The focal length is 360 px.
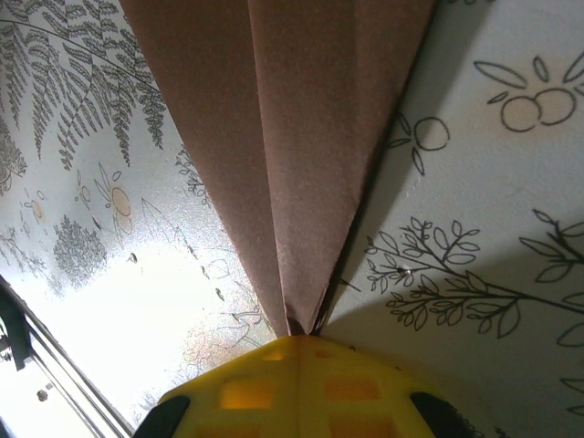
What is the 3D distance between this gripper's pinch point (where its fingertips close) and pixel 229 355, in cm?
3.3

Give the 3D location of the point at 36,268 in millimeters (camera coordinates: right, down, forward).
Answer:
(-148, 29, 202)

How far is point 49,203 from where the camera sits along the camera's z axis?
16.1cm

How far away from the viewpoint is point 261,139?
7.9cm

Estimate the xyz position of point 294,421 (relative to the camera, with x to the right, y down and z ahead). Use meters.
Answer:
(0.000, 0.033, 0.057)

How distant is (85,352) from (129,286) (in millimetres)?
93

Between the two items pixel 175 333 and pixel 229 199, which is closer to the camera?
pixel 229 199

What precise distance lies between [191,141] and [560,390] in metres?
0.093

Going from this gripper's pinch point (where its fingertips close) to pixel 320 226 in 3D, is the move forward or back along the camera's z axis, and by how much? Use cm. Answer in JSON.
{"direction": "back", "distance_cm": 1.7}

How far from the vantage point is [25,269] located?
0.216m

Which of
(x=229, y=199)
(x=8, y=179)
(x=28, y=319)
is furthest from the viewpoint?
(x=28, y=319)

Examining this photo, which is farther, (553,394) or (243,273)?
(243,273)

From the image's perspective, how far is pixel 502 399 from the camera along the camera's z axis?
67 mm

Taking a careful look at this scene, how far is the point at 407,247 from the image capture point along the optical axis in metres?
0.068

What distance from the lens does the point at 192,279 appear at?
0.372 ft

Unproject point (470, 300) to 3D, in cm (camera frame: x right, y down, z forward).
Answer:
(3.2, 1.5, 6.4)

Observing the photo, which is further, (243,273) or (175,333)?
(175,333)

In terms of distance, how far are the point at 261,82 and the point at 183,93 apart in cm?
2.5

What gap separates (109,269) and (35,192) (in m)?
0.060

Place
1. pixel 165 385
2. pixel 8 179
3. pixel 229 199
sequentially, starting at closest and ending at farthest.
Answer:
pixel 229 199 < pixel 165 385 < pixel 8 179

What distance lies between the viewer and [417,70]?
0.057 metres

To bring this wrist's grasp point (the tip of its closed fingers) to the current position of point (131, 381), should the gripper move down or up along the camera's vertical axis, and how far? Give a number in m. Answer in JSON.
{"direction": "down", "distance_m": 0.044}

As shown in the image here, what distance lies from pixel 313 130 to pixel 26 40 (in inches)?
4.83

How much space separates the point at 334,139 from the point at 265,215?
0.026 meters

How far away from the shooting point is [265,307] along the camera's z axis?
0.311ft

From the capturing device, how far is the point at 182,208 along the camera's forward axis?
0.105m

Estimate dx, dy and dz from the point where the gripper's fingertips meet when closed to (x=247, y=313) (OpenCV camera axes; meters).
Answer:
(-0.015, -0.008, 0.010)
